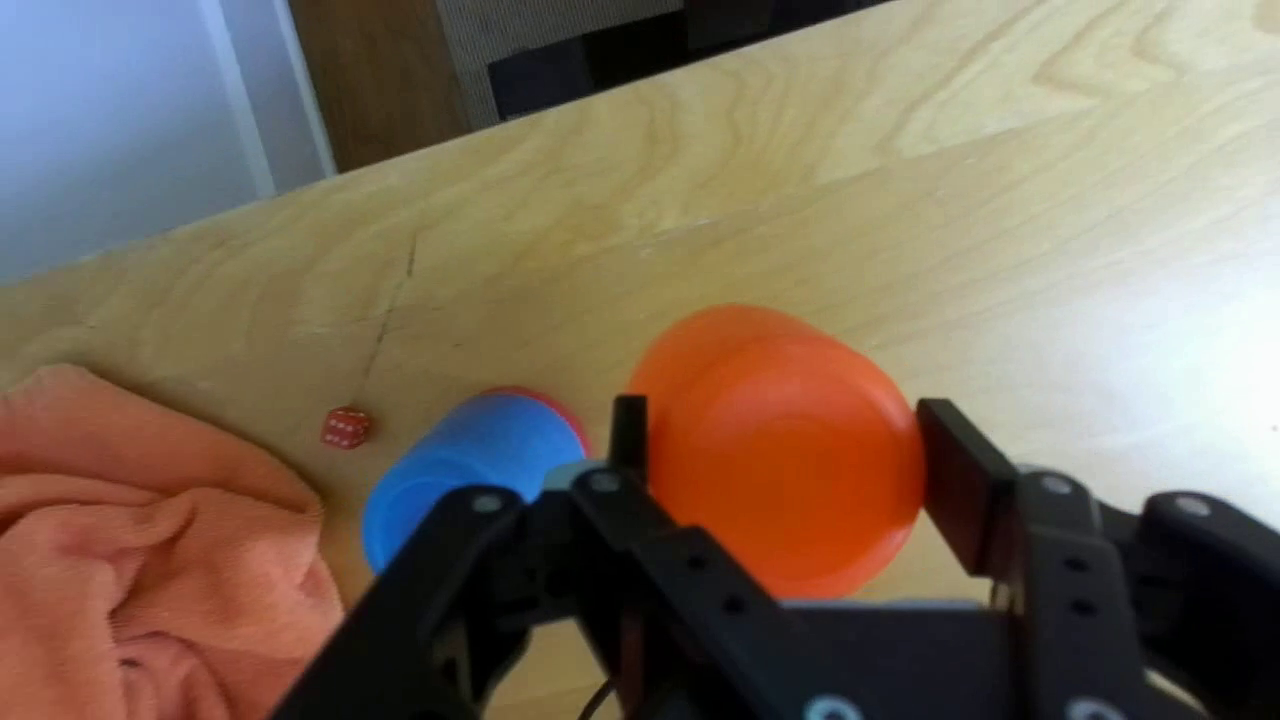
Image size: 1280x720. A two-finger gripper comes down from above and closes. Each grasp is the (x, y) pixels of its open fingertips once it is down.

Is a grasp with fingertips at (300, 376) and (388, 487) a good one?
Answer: No

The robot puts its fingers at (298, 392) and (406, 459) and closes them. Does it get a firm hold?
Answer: No

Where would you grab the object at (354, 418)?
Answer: [[351, 475], [352, 374]]

